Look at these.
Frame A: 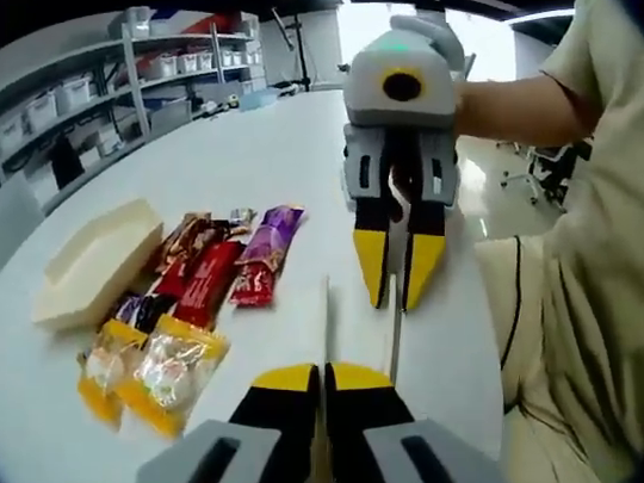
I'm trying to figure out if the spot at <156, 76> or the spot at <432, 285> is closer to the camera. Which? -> spot at <432, 285>
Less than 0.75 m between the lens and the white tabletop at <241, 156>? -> Yep
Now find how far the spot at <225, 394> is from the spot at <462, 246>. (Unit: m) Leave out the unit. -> 0.207
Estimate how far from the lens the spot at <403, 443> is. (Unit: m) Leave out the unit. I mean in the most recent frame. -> 0.048
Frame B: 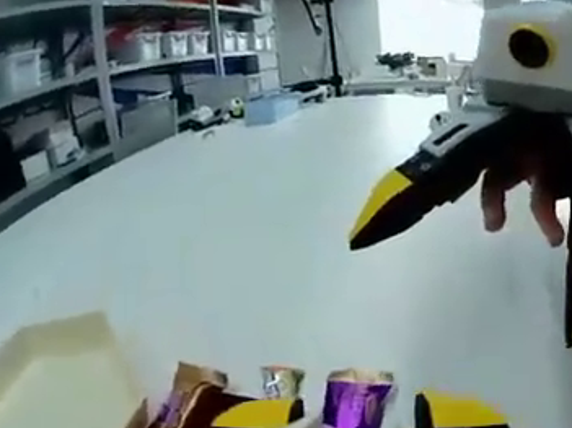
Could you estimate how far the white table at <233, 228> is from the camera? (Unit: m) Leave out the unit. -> 0.424
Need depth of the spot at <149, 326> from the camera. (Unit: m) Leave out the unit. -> 0.274
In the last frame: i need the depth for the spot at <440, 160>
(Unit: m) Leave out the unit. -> 0.175
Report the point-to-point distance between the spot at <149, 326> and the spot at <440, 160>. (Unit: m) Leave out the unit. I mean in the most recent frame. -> 0.262
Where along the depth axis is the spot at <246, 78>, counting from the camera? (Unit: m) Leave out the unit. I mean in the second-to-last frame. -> 3.544
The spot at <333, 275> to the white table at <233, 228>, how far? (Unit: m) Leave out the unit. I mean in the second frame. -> 0.171
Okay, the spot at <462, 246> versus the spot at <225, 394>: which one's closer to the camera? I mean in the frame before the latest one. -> spot at <225, 394>
